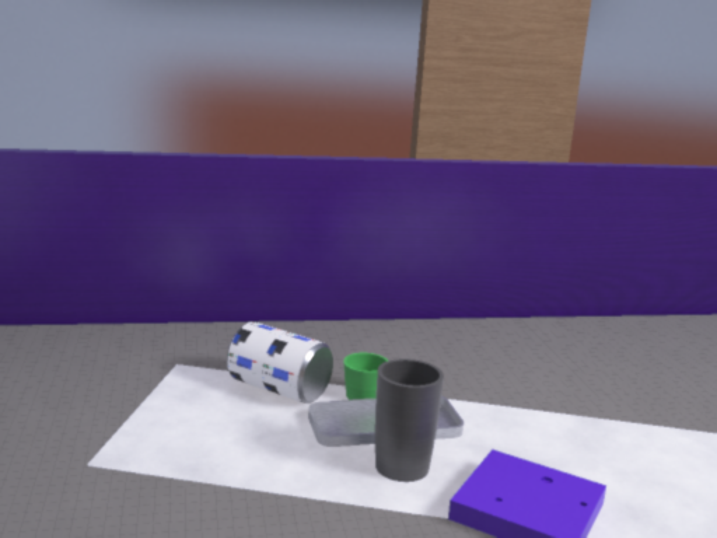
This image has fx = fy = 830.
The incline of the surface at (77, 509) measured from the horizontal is 0 degrees.
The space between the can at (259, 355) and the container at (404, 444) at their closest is 12.2 centimeters.
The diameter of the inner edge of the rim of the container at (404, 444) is 5.8 centimeters.
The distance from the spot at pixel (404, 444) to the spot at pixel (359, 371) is 16.8 centimeters.
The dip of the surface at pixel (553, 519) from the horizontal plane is 0 degrees.
